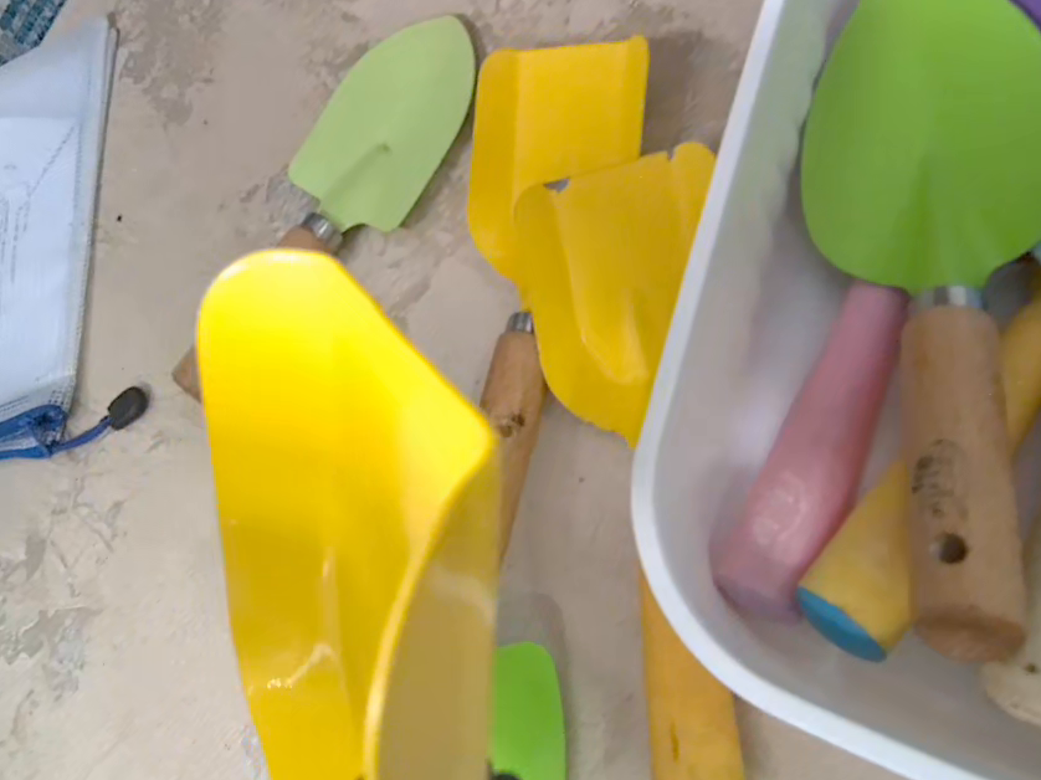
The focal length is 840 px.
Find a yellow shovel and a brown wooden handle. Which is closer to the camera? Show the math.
Yellow shovel: pixel (603, 230), depth ≈ 29.0 cm
Brown wooden handle: pixel (959, 447), depth ≈ 19.4 cm
Comparison: 19.4 < 29.0
Closer to the camera: brown wooden handle
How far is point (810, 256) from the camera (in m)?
0.270
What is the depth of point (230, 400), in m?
0.117
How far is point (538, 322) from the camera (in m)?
0.291
